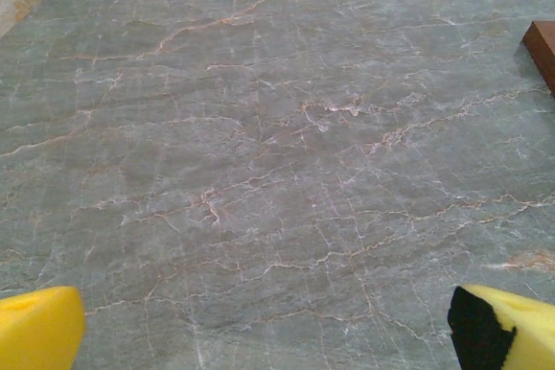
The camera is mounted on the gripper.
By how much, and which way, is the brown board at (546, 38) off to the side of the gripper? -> Approximately 19.1 centimeters right.
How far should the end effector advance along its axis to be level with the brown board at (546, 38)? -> Approx. 19.9 centimeters.
